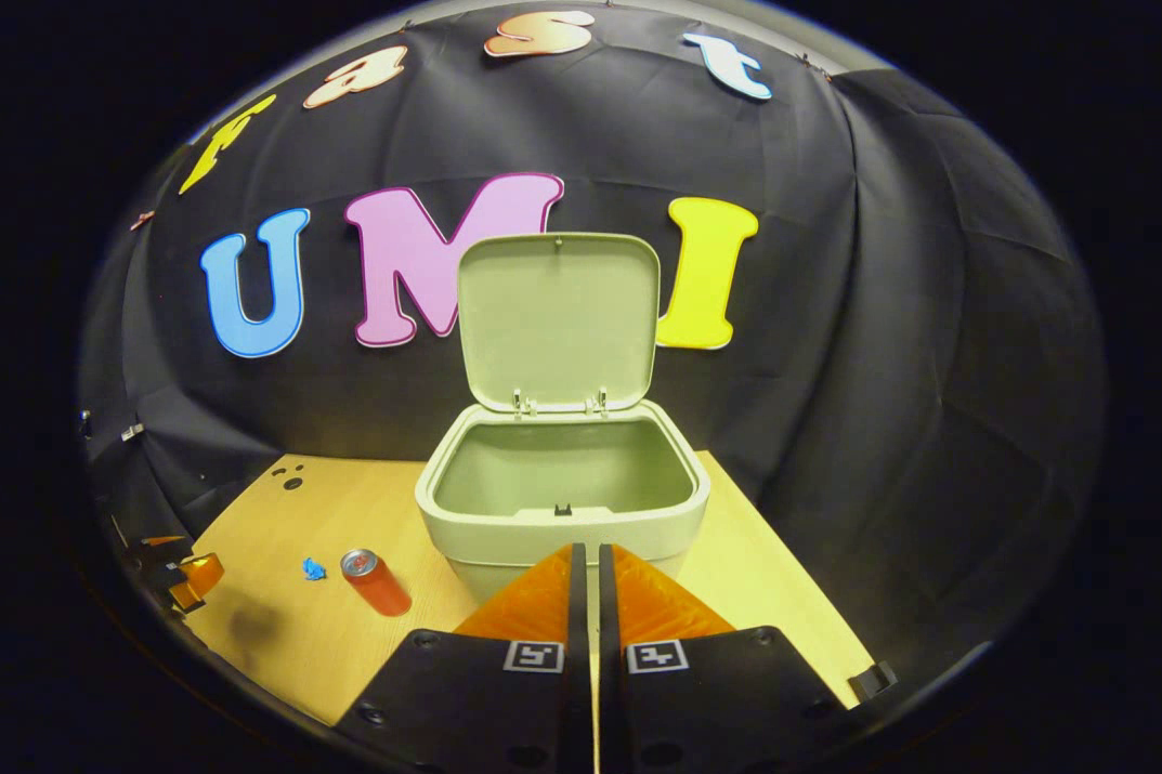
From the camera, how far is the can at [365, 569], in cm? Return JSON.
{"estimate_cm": 29.3}
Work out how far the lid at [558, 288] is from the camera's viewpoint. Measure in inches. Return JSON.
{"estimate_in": 11.7}
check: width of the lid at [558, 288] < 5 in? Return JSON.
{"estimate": false}
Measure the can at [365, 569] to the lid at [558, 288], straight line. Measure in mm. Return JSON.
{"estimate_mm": 409}
